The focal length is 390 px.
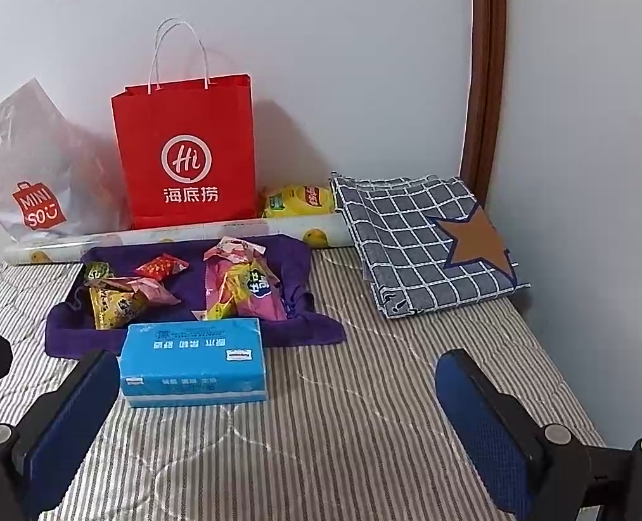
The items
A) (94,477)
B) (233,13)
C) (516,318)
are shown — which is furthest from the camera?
(233,13)

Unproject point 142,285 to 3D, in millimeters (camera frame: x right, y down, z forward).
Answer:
(-237, 36, 482)

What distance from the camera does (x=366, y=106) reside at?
72.7cm

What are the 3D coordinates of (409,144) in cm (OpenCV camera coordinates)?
(19.0, -24.3, 78.6)

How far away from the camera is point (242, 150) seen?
599 mm

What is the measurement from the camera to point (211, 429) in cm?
37.0

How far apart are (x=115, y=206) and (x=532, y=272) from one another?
0.793 m

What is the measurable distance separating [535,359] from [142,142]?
680mm

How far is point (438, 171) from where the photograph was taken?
32.78 inches

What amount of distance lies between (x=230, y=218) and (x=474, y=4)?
660 millimetres

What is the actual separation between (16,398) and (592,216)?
0.844m

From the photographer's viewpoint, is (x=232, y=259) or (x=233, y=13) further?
(x=233, y=13)

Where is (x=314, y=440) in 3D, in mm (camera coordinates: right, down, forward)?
(-4, 185, 371)

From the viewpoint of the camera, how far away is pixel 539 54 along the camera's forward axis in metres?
0.541

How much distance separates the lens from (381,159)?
795 mm

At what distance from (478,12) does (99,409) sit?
851mm

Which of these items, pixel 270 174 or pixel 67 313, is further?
pixel 270 174

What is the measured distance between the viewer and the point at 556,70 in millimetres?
512

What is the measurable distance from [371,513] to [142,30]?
0.794m

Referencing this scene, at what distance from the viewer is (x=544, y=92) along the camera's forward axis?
0.558m

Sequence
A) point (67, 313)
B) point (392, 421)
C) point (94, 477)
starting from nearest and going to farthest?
point (94, 477) < point (392, 421) < point (67, 313)

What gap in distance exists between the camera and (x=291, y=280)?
0.542 metres

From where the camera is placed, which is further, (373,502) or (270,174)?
(270,174)
